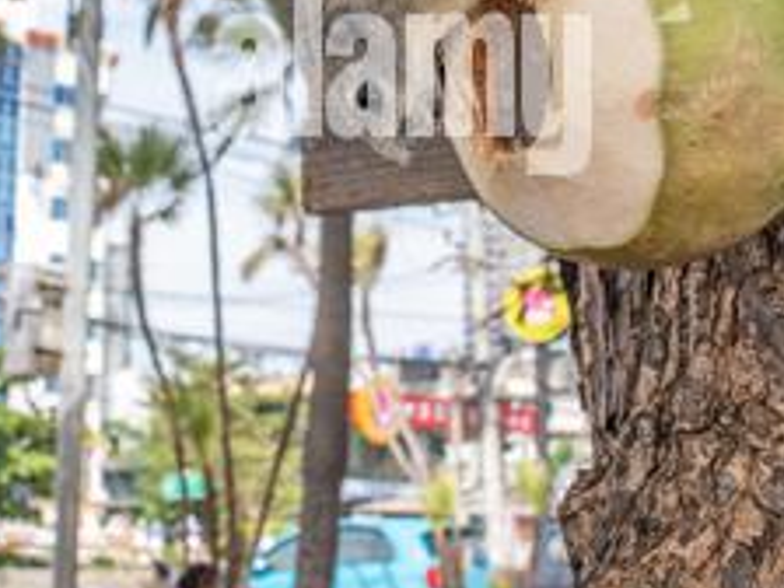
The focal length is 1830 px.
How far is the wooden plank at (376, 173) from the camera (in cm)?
186.8
